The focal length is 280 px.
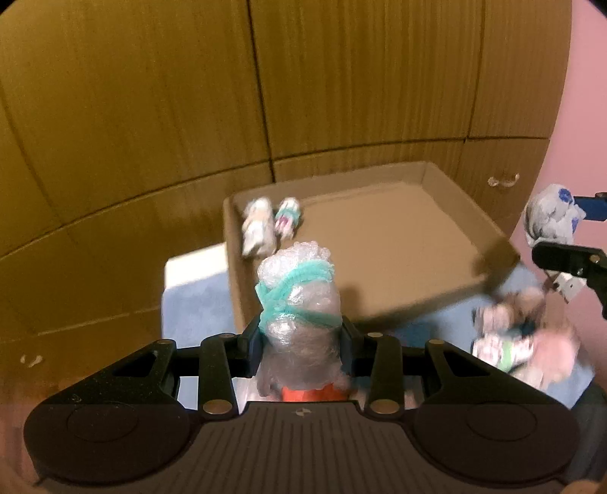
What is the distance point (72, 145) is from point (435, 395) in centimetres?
38.6

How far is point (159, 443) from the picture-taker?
4.5 cm

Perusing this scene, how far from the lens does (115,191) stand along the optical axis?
11.85 inches

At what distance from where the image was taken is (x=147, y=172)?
30.2cm

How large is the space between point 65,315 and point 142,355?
551 mm

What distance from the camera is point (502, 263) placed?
26.1cm

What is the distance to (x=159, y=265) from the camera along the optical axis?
41.2 centimetres

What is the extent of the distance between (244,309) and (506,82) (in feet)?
1.749

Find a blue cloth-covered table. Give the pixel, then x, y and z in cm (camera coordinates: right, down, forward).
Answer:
[196, 300], at (-11.1, 4.3, 28.9)

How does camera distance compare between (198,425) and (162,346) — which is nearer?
(198,425)

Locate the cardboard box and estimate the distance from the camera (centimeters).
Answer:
(470, 212), 30.0 centimeters

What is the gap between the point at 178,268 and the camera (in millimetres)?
321

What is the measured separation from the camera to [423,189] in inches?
14.87

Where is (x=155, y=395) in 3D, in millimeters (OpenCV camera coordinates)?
(-37, 34, 60)

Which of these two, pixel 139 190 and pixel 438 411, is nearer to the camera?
pixel 438 411

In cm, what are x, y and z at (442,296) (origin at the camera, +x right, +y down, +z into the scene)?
(13.1, 3.4, 23.8)

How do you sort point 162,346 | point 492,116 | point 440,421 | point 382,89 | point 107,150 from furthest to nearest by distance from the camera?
point 492,116 > point 382,89 > point 107,150 > point 162,346 > point 440,421

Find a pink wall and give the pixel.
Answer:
[584,113]

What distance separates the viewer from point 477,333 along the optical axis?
235 mm

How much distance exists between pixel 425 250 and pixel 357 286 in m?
0.098
